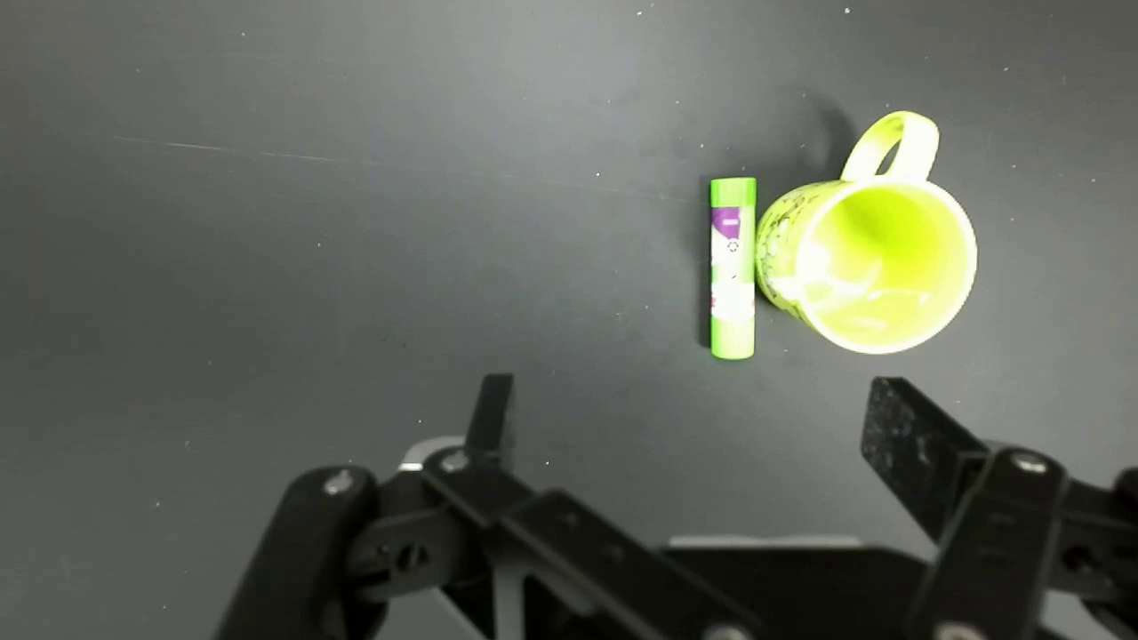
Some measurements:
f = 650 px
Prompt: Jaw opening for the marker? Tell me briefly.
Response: Something like 2.5cm.

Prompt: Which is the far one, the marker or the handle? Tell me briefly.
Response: The farther one is the marker.

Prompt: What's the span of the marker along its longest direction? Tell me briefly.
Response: My estimate is 10.9cm.

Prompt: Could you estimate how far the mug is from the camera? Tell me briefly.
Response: The mug sits about 39.4cm away.

